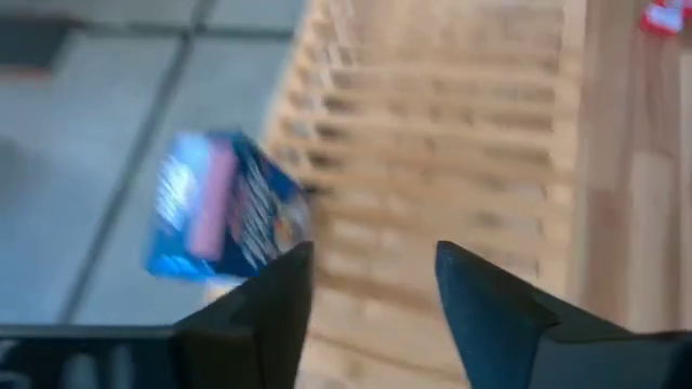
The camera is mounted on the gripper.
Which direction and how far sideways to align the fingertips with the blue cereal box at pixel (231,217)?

Just about 6.6 centimeters to the left.

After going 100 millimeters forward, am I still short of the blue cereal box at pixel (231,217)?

No.

